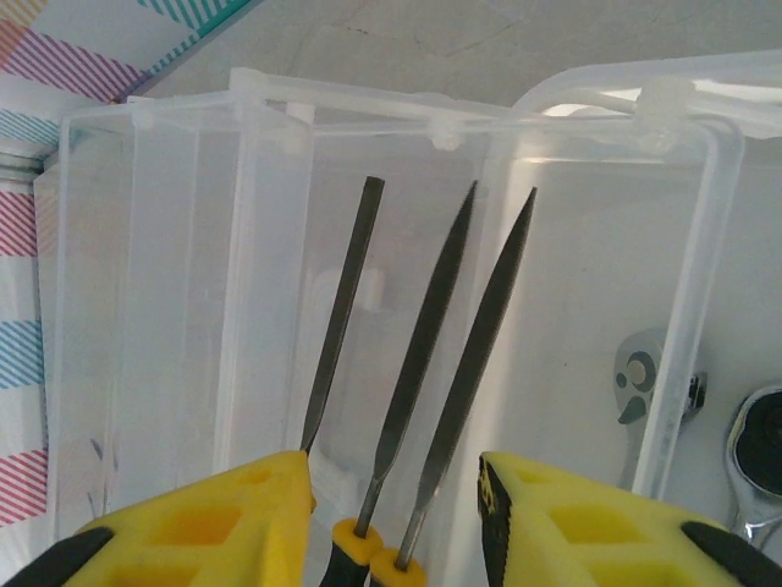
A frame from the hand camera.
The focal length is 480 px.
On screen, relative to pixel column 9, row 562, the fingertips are higher.
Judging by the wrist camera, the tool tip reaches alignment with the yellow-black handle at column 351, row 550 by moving down.
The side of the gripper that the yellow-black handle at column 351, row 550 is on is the left.
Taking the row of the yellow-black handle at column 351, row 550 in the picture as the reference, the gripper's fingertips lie above it.
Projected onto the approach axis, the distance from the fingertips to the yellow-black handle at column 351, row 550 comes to 3.1 centimetres.
